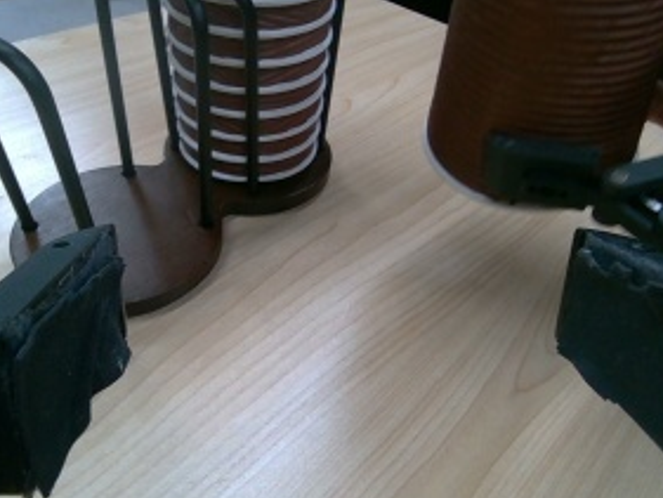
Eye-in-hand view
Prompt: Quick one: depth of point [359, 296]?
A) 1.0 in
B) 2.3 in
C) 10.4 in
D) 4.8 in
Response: C) 10.4 in

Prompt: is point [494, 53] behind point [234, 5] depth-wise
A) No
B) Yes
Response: A) No

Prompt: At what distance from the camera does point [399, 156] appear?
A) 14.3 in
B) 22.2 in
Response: A) 14.3 in

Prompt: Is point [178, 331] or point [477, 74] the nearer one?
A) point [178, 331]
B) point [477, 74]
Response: B) point [477, 74]

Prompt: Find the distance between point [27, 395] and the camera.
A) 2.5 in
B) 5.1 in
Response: A) 2.5 in

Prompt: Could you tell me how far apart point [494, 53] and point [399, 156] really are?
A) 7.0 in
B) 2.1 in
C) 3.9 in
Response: A) 7.0 in

